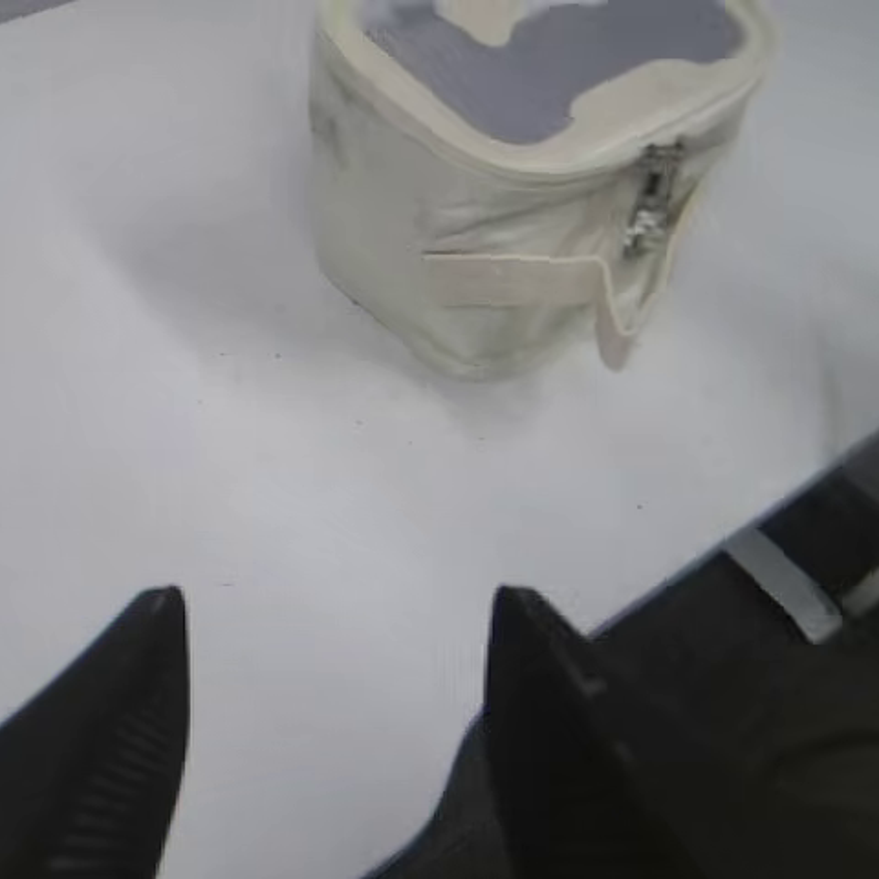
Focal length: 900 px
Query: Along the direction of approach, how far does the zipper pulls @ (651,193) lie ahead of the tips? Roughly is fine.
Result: 28 cm.
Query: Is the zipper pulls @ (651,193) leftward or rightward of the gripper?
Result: Right.
